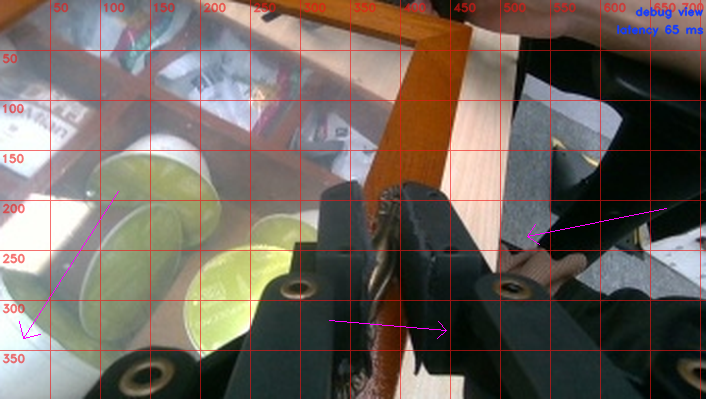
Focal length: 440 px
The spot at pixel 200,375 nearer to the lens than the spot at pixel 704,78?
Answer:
yes
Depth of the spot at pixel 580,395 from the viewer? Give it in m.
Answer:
about 0.053 m
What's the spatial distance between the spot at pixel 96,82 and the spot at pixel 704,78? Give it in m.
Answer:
about 0.407 m
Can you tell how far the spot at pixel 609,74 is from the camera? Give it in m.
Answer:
about 0.344 m
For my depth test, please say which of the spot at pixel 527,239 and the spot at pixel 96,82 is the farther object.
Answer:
the spot at pixel 527,239
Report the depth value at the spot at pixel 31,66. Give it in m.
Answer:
about 0.180 m
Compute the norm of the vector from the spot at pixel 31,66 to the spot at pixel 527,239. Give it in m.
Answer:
about 1.328 m
